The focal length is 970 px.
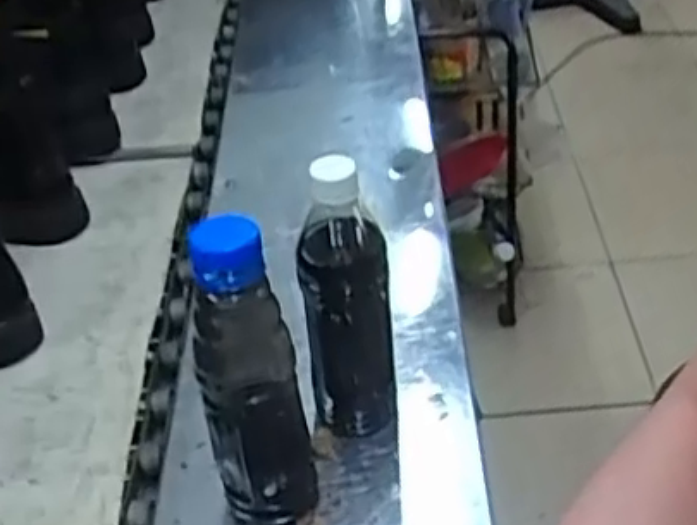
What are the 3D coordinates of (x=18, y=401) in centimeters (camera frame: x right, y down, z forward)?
(-27.2, 11.5, 79.8)

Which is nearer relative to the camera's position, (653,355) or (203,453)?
(203,453)

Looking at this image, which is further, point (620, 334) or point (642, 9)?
point (642, 9)

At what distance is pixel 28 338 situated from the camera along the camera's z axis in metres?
0.834

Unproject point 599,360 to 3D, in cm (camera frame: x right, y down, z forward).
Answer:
(48.2, 18.8, 184.8)

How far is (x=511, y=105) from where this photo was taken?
1.577 metres

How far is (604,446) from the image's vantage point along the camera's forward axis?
1520 millimetres

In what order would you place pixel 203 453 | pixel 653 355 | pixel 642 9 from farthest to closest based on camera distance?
pixel 642 9, pixel 653 355, pixel 203 453

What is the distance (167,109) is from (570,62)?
1507 mm

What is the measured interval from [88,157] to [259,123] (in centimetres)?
19.1

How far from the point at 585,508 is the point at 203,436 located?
371 mm

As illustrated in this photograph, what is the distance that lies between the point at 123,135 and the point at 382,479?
23.92 inches

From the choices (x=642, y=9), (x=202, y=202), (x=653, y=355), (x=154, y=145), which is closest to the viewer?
(x=202, y=202)

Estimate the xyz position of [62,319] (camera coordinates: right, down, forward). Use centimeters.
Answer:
(-25.3, 5.1, 86.2)

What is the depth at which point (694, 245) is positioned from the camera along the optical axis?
1.922m

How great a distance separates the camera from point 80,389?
0.798 m

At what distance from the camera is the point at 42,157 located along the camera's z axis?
3.304 ft

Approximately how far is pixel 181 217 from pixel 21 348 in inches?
8.43

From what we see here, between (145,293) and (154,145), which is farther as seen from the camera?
(154,145)

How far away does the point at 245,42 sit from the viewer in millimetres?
1277

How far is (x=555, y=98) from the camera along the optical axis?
220.4cm

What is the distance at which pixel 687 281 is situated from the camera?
6.231ft

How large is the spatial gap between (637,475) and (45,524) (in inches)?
18.47
